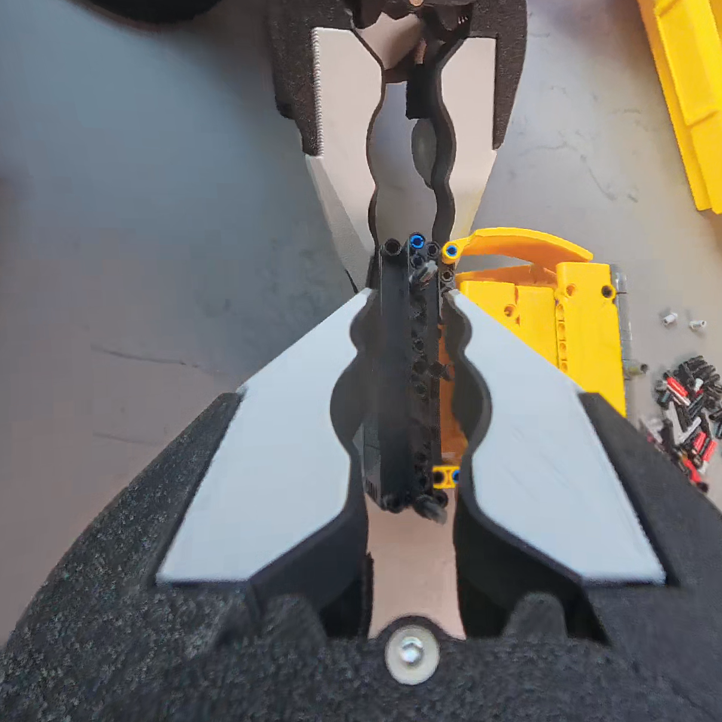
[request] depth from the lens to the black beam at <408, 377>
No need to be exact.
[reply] 176 mm
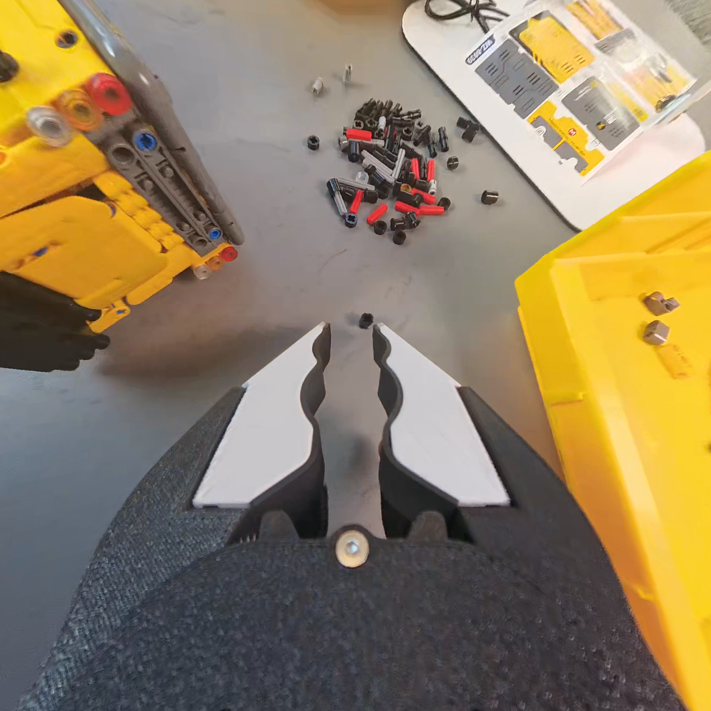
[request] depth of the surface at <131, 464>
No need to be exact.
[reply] 140 mm
